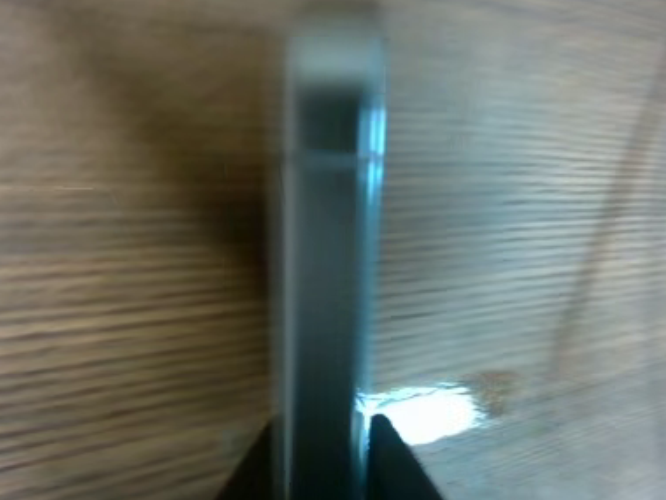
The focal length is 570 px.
| distance camera to point (528, 23) (cm) | 13.1 |
| camera-to-point (63, 462) distance (cm) | 10.1 |
| point (623, 374) range from camera (cm) | 19.3 |
| point (453, 355) distance from lens (cm) | 14.5 |
